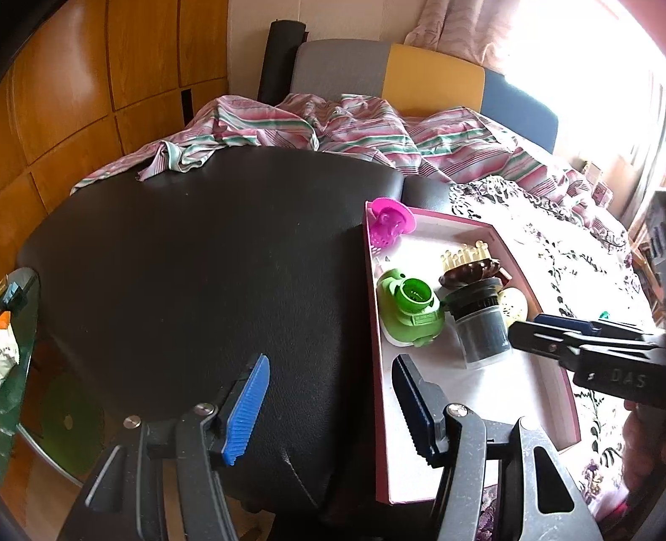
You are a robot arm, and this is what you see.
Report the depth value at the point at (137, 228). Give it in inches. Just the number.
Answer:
12.0
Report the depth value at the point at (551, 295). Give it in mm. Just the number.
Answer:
276
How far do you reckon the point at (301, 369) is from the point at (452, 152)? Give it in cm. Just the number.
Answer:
70.7
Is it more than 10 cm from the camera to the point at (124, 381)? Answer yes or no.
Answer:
yes
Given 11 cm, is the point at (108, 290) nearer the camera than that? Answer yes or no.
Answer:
no
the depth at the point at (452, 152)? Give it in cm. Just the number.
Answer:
62.8
